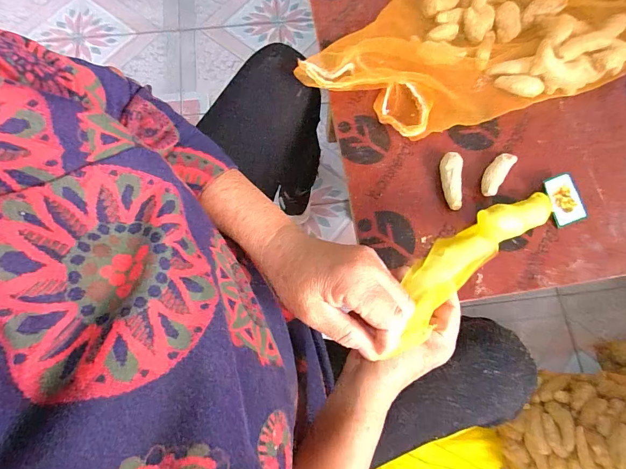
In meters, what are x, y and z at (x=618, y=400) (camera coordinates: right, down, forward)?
(0.539, 0.293, 0.630)

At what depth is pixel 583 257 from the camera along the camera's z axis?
1.393 feet

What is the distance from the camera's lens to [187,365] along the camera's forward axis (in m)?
0.18

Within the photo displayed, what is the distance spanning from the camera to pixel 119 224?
200mm

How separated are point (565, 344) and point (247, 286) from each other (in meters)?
0.93

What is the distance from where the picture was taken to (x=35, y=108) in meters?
0.18

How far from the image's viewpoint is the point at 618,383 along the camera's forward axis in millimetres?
657

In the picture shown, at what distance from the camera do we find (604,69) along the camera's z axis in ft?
1.55

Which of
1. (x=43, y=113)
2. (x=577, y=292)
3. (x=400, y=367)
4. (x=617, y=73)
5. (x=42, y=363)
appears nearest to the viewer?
(x=42, y=363)

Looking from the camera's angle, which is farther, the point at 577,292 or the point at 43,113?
the point at 577,292

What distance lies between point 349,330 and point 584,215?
1.204 feet

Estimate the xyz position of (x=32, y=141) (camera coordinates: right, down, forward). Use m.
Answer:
(-0.143, -0.047, 0.182)

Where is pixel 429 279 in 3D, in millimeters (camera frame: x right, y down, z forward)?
(105, 40, 320)

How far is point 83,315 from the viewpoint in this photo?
0.17 metres

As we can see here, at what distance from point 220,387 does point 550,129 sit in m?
0.52

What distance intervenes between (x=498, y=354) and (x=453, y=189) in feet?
0.63

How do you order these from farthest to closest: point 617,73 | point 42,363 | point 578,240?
1. point 617,73
2. point 578,240
3. point 42,363

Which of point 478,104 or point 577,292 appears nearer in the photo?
point 478,104

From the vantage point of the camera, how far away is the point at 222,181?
0.30m

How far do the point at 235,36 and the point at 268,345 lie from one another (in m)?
1.09

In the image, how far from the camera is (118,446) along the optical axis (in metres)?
0.15

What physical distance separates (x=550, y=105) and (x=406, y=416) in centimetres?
43.9
